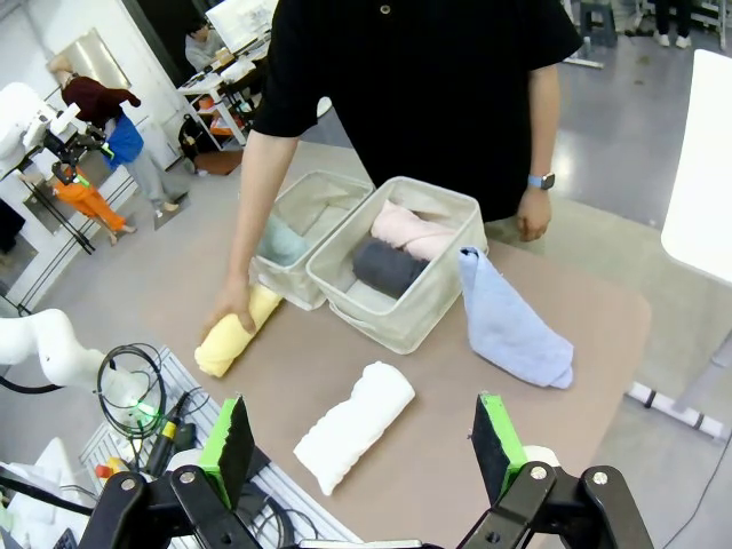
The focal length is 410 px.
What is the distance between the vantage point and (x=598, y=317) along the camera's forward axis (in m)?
0.642

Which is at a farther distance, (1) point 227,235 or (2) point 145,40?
(2) point 145,40

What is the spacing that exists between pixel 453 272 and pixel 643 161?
2015 mm

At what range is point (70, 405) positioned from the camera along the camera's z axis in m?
2.324

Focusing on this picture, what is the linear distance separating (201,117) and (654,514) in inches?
162.91

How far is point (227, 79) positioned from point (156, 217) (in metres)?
1.361

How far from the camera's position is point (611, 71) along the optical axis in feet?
8.350

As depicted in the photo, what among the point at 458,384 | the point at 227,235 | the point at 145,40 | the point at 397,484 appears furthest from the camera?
the point at 145,40

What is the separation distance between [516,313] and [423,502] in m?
0.316

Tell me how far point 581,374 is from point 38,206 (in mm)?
4253

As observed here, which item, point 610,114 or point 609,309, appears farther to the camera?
point 610,114

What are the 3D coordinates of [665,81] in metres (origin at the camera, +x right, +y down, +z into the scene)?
(2.250, -1.507, 2.292)

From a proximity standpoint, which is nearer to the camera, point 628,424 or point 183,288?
point 183,288

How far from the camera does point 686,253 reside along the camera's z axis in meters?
0.648

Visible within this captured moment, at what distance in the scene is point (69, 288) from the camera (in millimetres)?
3293

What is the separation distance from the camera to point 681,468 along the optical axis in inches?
43.36

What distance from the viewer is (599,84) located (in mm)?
2491

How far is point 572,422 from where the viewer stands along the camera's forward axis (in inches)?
21.96

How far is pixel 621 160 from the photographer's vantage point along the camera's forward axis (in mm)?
2014

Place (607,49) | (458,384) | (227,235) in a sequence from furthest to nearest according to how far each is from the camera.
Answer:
(607,49) > (227,235) > (458,384)

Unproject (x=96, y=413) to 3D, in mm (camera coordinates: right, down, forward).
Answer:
(-1720, 839, 2181)

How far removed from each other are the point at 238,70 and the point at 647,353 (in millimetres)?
3222

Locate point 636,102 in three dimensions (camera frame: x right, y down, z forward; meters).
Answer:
(1.864, -1.239, 2.257)
